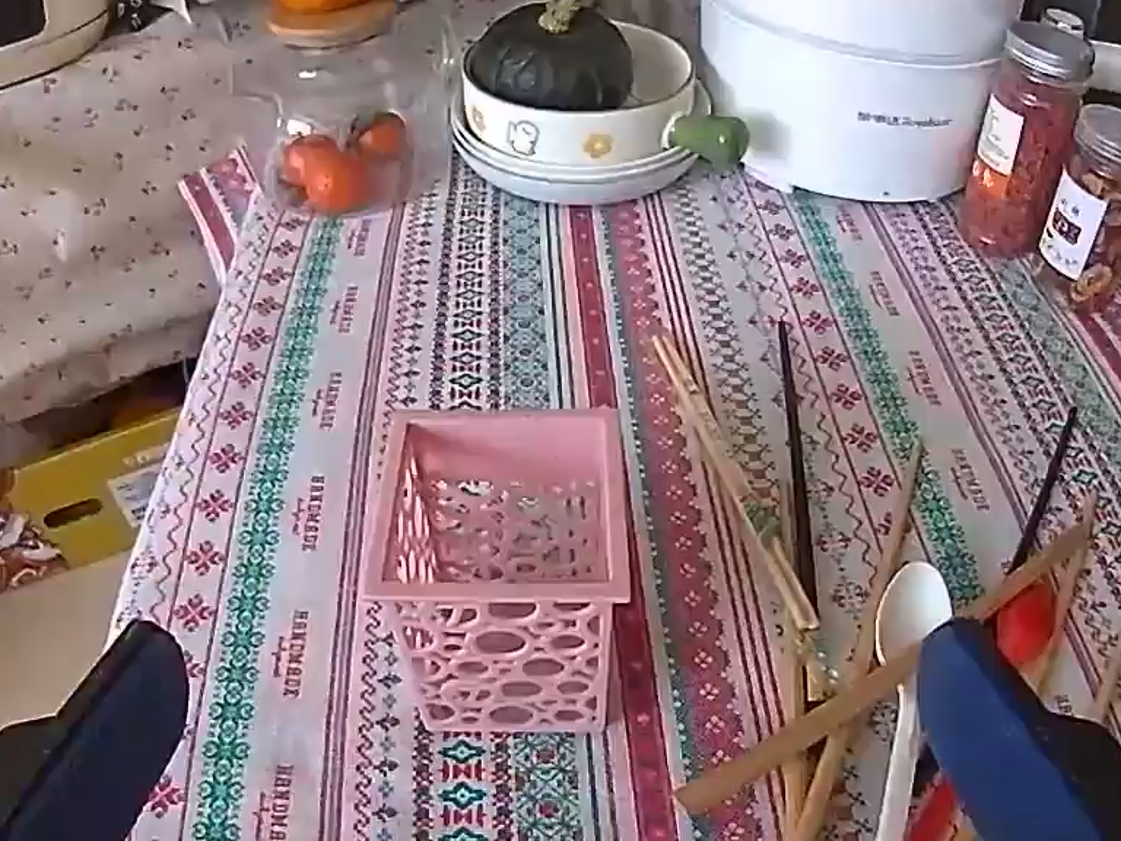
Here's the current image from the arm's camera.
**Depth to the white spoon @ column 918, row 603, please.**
0.342 m

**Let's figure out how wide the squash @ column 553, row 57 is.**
0.102 m

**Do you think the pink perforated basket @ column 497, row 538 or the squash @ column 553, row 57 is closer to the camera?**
the pink perforated basket

